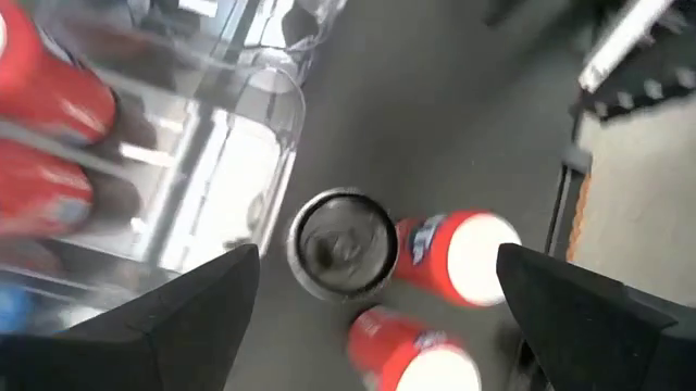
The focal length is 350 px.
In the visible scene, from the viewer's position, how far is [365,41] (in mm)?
351

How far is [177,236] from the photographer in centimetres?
29.9

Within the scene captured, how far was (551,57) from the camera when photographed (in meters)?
0.400

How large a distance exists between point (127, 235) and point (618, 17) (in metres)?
0.576

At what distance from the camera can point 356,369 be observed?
1.061ft

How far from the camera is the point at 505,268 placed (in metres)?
0.102

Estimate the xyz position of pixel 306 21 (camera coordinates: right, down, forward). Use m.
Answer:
(-0.043, -0.172, 0.339)

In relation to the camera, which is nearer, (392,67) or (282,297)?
(282,297)

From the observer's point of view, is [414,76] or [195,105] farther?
[414,76]

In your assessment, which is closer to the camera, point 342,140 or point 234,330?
point 234,330

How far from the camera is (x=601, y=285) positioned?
0.246ft

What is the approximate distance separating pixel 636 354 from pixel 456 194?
306 mm

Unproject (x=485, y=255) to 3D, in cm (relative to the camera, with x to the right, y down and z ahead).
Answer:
(8.4, 3.6, 22.0)

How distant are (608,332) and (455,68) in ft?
1.152

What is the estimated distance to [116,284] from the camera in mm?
287

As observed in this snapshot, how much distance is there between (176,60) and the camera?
31.1cm

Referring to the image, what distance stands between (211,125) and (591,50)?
1.431ft

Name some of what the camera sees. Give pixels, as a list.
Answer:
- pale can (342, 242)
